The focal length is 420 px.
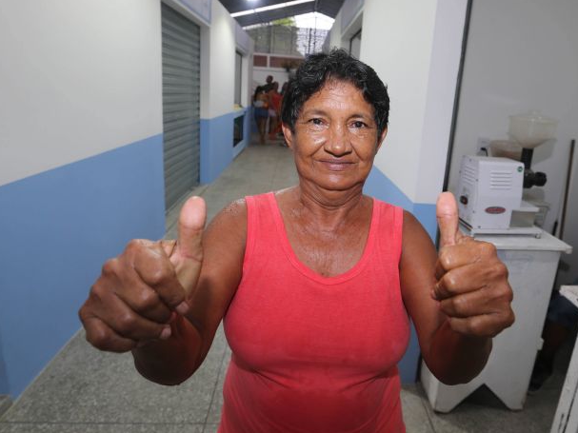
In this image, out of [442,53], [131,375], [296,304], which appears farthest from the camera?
[131,375]

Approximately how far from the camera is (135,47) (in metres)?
3.37

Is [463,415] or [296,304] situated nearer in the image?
[296,304]

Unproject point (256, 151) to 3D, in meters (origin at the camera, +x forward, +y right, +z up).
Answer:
(10.25, -0.79, 1.61)

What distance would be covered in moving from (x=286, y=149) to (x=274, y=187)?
4.08m

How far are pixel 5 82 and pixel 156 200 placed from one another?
2304mm

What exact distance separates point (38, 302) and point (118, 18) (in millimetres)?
2030

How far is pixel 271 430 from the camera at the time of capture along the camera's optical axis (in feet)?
3.41

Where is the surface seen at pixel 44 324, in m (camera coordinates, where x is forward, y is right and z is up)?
(2.37, -1.36, -0.60)

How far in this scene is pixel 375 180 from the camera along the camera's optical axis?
11.9 ft

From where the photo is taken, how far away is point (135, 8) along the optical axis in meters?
3.29

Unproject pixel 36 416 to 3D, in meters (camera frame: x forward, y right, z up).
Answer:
(2.11, -1.24, -0.98)

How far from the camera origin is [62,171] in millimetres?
2389

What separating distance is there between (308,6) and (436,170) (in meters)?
12.9

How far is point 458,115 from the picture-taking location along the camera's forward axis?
2.58m

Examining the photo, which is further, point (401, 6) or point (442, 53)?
point (401, 6)

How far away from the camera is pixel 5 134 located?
1.90 meters

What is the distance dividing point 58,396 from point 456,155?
8.79 ft

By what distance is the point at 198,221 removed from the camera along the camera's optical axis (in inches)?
28.6

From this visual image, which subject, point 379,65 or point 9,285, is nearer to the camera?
point 9,285

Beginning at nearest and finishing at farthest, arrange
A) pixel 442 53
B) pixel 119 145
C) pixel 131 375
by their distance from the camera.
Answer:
pixel 442 53
pixel 131 375
pixel 119 145

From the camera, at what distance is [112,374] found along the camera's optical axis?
2446 mm

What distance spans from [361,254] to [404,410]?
5.29ft
